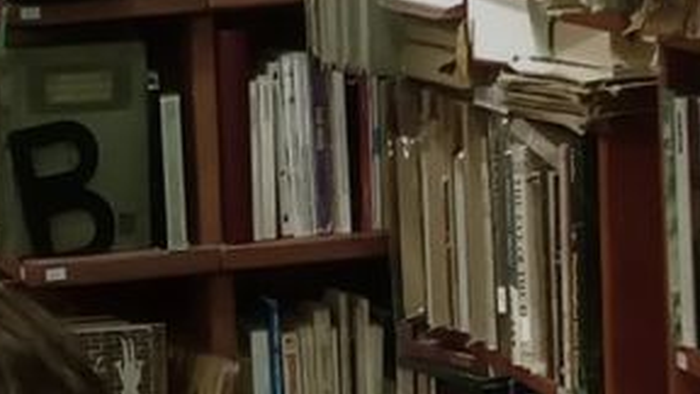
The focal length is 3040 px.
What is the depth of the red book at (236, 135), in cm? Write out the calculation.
Edge pixels: (233, 26), (233, 243)
Actual size: about 30.2 cm
Apparent size = 243 - 26 = 217 px
Depth = focal length * actual size / apparent size = 3040 * 30.2 / 217 = 423.1 cm
